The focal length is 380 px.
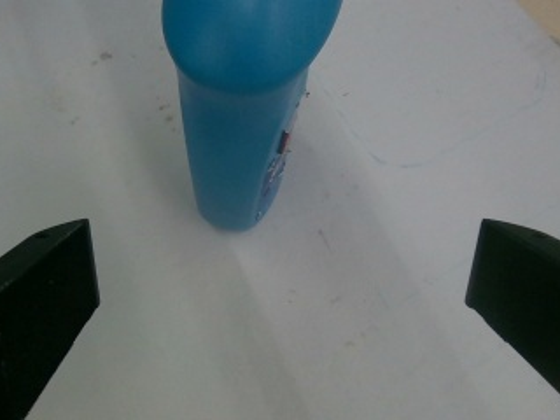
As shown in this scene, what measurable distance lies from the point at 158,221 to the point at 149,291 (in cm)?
4.6

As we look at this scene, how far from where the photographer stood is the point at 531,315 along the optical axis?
0.272 feet

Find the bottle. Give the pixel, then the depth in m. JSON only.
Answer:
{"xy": [244, 132], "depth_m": 0.132}

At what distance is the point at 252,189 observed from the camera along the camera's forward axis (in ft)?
0.598

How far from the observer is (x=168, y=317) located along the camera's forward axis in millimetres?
229

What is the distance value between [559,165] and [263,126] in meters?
0.276

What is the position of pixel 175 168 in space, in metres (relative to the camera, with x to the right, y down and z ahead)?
(-0.073, -0.029, 0.260)

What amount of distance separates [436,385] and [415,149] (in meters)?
0.161

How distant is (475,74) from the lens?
0.321 m

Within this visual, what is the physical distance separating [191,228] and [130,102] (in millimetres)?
107

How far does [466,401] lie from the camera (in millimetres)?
241

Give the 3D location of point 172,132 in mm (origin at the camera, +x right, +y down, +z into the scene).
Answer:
(-78, -56, 268)

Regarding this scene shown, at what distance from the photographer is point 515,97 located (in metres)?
0.319

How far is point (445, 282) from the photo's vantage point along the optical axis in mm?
263

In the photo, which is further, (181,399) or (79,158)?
(79,158)

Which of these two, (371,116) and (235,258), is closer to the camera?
(235,258)

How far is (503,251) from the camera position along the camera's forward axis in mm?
89

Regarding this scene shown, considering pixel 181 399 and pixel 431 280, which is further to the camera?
pixel 431 280
